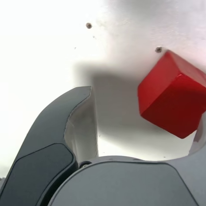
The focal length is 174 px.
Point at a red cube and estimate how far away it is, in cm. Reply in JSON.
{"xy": [177, 99], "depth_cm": 10.5}
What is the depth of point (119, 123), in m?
0.18
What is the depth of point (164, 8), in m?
0.11
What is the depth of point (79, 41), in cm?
14.1
